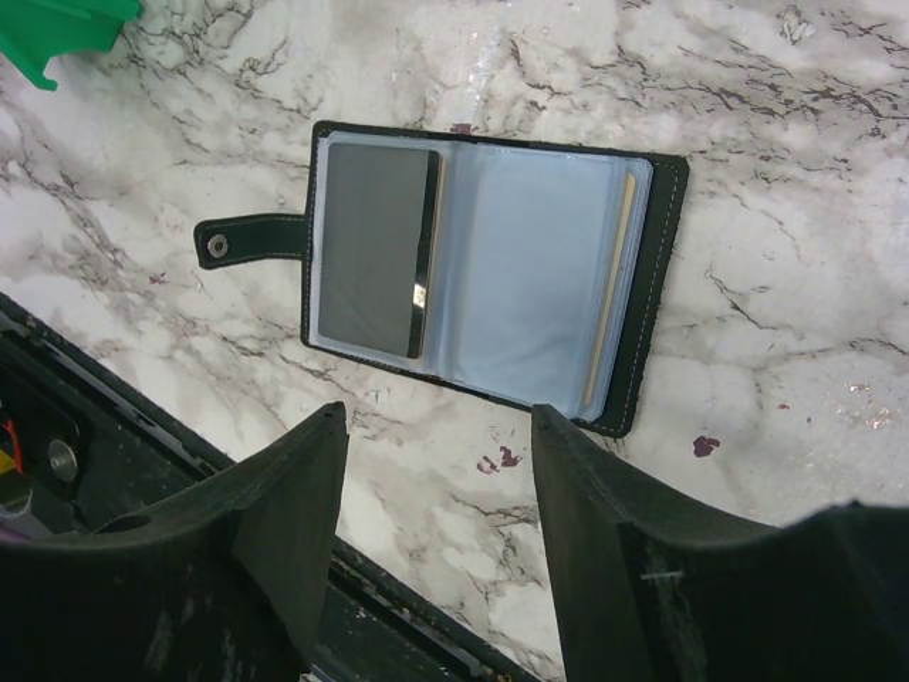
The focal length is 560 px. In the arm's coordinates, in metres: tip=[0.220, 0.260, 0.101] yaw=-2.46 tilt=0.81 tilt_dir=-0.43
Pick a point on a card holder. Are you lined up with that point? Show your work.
Card holder: pixel (531, 290)
Going straight down, the gripper lands at: (527, 365)
Gap right in the picture ≈ 0.003 m
Gap up in the picture ≈ 0.029 m
Picture right, in the arm's axes = (cos(yaw), sin(yaw)) = (cos(-2.46), sin(-2.46)) = (-0.777, -0.630)
Picture up, in the arm's axes = (-sin(yaw), cos(yaw)) = (0.630, -0.777)
Move = gap right × picture right + gap up × picture up = 0.003 × (-0.777, -0.630) + 0.029 × (0.630, -0.777) = (0.016, -0.024) m
New position = tip + move = (0.220, 0.260) + (0.016, -0.024) = (0.236, 0.236) m
Distance to move = √(0.016² + (-0.024)²) = 0.029 m
Lined up (within 0.02 m)? 0.029 ≥ 0.02, so no
